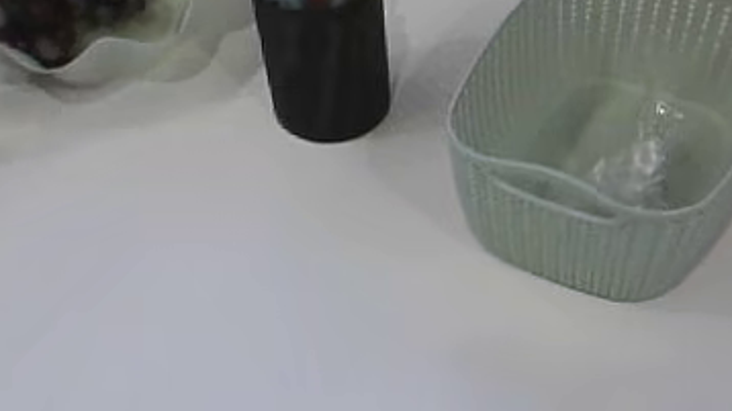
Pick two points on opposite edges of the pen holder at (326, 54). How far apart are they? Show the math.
Actual size ≈ 7.6 cm
Opposite edges: (263, 62), (385, 44)
Size in pixels = sqrt((385 - 263)^2 + (62 - 44)^2) = 123 px
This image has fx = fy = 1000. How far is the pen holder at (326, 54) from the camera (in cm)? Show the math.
Depth = focal length * actual size / size in pixels = 1000 * 7.6 / 123 = 61.8 cm
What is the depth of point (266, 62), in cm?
63.5
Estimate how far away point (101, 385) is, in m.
0.549
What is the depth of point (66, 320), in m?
0.577
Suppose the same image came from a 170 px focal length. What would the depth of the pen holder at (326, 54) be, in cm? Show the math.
Depth = focal length * actual size / size in pixels = 170 * 7.6 / 123 = 10.5 cm
